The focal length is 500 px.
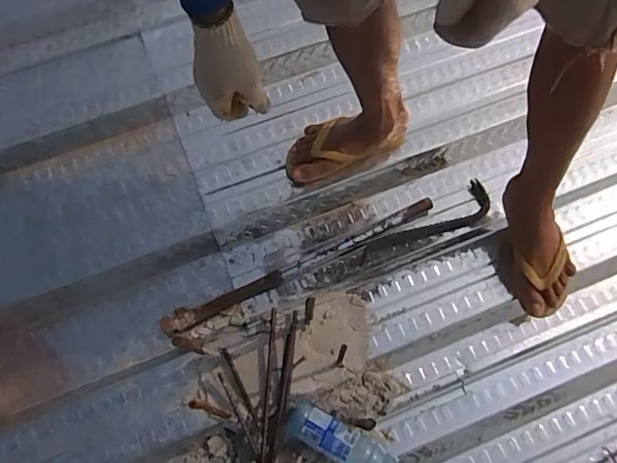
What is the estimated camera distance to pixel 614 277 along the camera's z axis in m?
0.937

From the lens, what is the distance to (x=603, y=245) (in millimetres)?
925

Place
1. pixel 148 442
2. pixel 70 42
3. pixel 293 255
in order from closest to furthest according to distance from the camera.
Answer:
pixel 148 442 → pixel 293 255 → pixel 70 42

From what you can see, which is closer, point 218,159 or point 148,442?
point 148,442

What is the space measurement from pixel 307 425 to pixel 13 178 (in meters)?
0.758

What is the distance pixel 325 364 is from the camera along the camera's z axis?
851 millimetres

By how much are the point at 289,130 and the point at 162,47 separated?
34.1 centimetres

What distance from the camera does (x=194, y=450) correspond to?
0.873 meters

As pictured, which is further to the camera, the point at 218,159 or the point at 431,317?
the point at 218,159

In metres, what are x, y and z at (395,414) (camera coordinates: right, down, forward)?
(0.154, 0.324, 0.881)

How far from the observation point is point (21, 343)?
0.907m

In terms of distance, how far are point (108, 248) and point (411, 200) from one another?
1.951ft

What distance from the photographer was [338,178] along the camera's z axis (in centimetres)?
97.4

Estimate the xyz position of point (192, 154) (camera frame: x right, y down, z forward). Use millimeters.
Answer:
(-239, -159, 1026)

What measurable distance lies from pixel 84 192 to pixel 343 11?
662 mm

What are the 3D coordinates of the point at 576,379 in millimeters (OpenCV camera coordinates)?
(478, 263, 892)

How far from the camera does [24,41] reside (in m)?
1.090

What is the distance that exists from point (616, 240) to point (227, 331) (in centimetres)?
74.4

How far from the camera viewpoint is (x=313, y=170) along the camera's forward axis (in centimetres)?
95.0

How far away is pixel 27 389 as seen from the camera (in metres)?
0.884

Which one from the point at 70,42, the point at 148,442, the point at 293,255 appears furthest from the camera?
the point at 70,42

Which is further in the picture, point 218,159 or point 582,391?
point 218,159

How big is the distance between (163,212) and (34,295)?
0.934 feet
